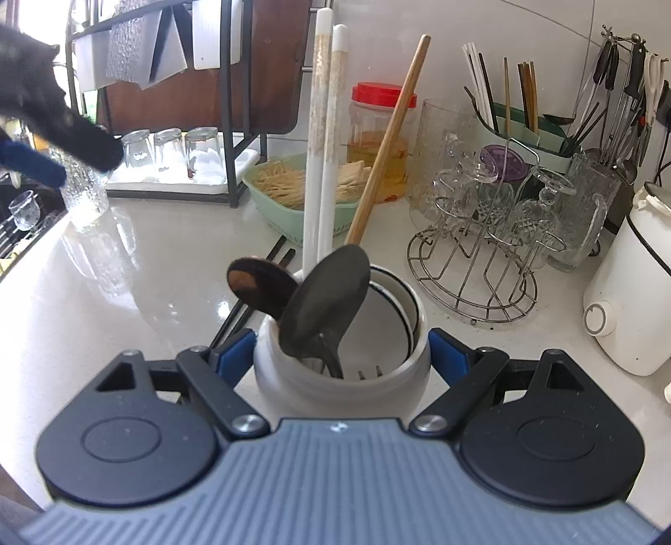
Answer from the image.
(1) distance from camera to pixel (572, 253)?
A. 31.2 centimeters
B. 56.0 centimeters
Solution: A
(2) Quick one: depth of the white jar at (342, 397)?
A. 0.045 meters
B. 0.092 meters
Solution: B
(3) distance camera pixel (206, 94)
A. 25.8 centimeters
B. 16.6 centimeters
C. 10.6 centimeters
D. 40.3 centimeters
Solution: D
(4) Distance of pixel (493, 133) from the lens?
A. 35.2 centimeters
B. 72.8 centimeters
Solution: A
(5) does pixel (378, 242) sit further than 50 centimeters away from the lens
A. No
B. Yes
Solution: A
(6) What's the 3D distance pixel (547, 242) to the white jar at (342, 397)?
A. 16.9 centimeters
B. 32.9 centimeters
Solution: B
